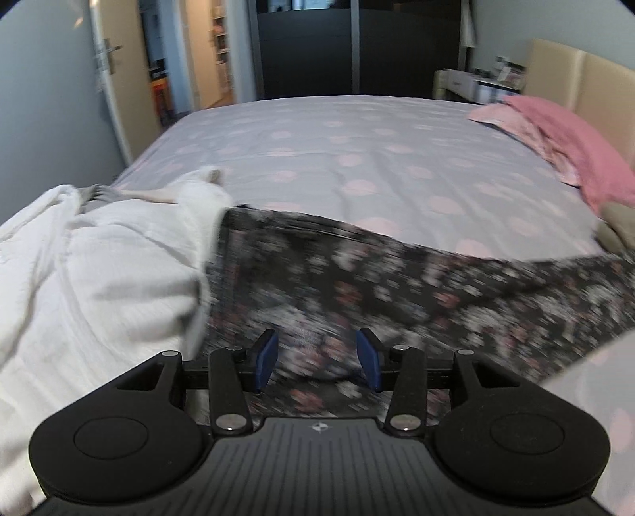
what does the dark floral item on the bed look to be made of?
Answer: thin woven fabric
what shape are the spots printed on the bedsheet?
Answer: round or oval dots
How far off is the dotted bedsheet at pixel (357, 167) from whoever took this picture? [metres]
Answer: 0.66
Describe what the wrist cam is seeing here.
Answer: A bedroom with a large bed covered in a pale sheet with pink dots. A dark floral garment or cloth lies across the bed next to a bunched white cloth, with something pink near the headboard. A black two-jaw gripper is in the foreground, and an open door and dark wardrobe are in the background.
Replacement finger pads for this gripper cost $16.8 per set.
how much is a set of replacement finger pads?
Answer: $16.8
